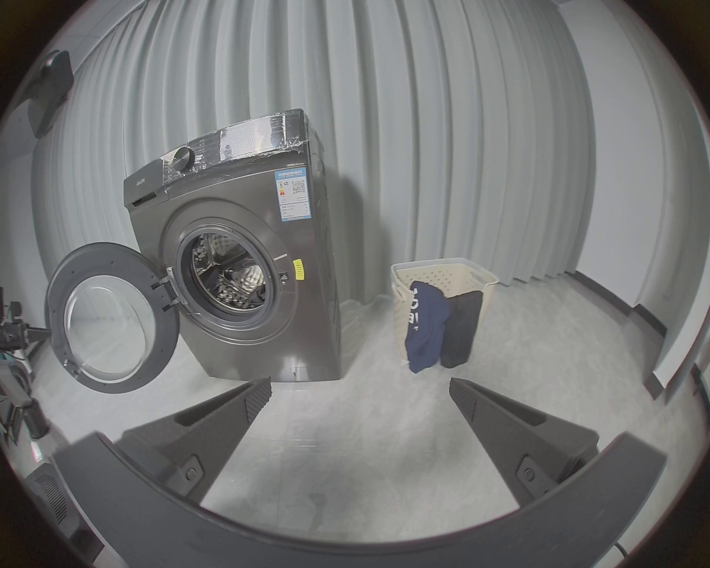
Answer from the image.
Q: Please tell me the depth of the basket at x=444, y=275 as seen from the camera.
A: 0.830 meters.
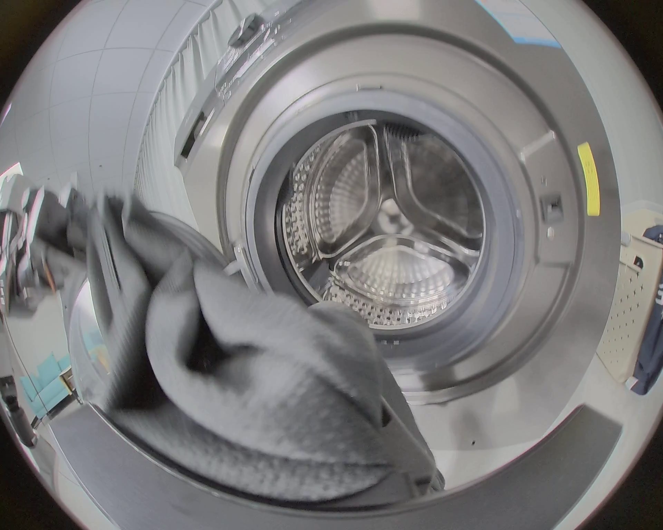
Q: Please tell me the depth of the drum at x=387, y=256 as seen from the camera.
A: 0.465 meters.
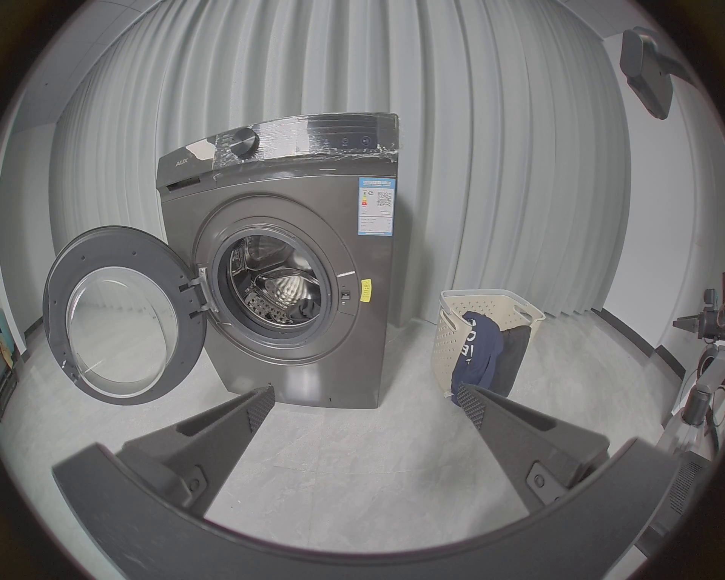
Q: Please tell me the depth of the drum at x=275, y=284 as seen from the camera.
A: 0.762 meters.
